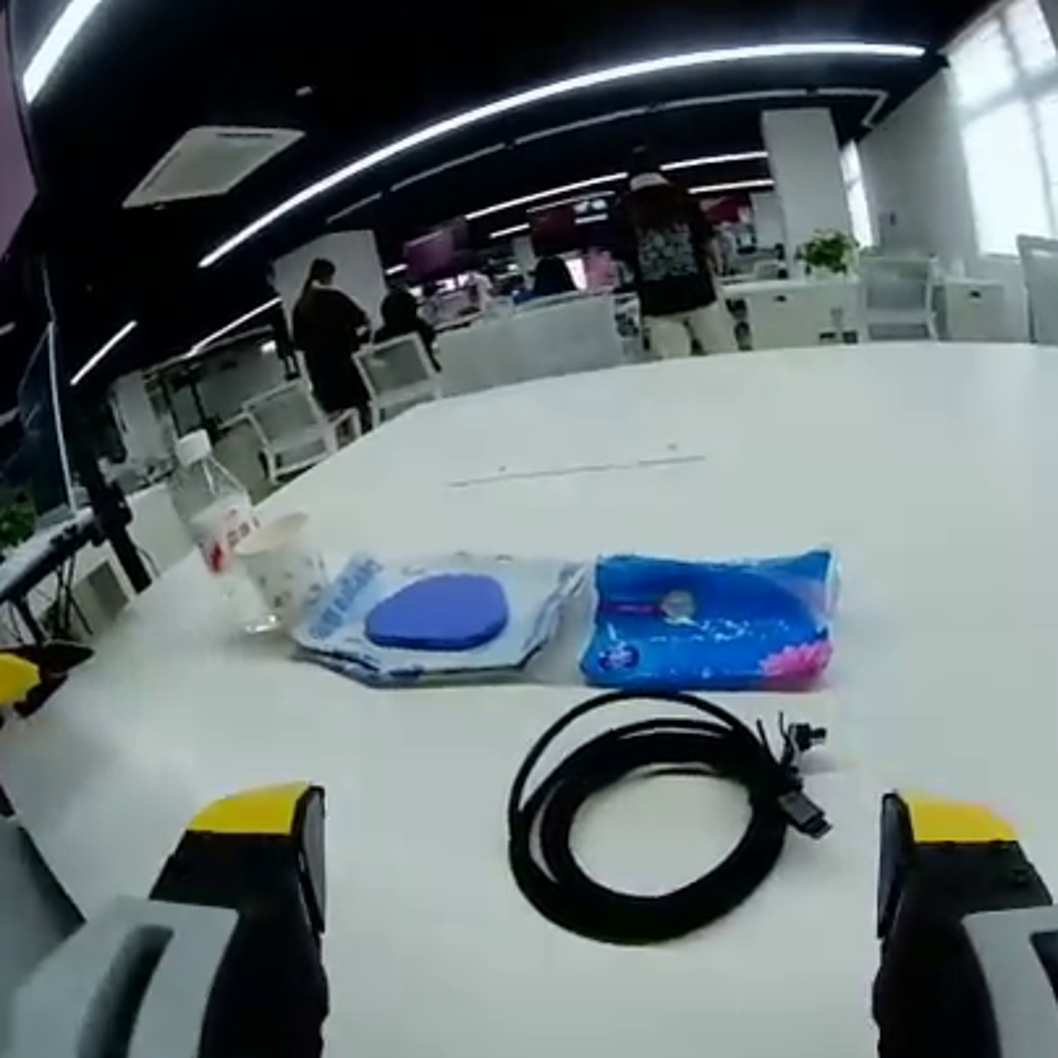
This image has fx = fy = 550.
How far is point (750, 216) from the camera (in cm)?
471.6
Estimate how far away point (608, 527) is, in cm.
44.4
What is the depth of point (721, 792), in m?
0.21
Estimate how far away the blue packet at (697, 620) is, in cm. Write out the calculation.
Real size ≈ 12.9 cm
Edges: (593, 620), (831, 620)
Apparent size = 831 - 593 = 238 px
Distance from the camera = focal length × real size / apparent size = 550 × 12.9 / 238 = 29.8 cm
